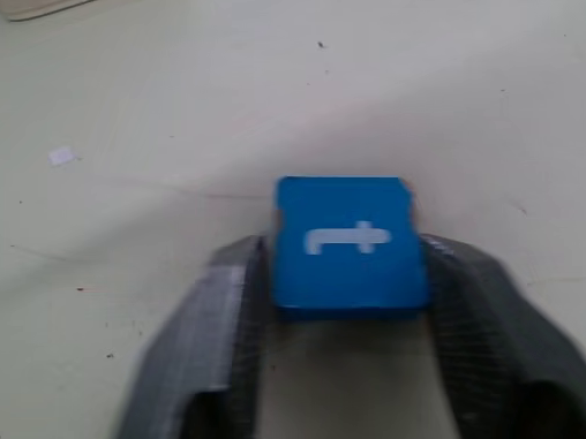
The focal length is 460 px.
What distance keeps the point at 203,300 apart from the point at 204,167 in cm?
5.2

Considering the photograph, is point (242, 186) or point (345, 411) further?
point (242, 186)

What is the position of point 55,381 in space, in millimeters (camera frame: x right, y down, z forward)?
(-47, 32, 89)

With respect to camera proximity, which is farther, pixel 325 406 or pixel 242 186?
pixel 242 186

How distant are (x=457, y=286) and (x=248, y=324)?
0.116ft

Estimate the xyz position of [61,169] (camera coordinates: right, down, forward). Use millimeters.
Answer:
(-57, -12, 113)

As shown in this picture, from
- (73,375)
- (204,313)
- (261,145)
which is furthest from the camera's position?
(261,145)

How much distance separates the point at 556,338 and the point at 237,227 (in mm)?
70

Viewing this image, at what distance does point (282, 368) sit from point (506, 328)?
0.151 ft

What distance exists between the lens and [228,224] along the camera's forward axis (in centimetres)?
11.0

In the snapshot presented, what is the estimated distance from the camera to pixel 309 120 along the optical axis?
12.3cm

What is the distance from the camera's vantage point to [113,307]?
98 millimetres

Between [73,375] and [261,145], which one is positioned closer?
[73,375]

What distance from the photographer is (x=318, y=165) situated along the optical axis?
11.8 centimetres

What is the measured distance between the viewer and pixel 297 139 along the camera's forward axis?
0.395ft

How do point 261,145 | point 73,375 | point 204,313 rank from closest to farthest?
1. point 204,313
2. point 73,375
3. point 261,145

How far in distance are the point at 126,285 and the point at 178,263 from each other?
12mm

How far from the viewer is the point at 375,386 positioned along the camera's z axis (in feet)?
0.29

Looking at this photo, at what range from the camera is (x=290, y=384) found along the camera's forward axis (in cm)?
9.0

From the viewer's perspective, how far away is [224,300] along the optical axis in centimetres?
7.1

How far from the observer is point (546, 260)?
104 millimetres

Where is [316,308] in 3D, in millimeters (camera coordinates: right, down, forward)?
(5, 17, 88)

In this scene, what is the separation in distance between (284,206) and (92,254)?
1.76 inches
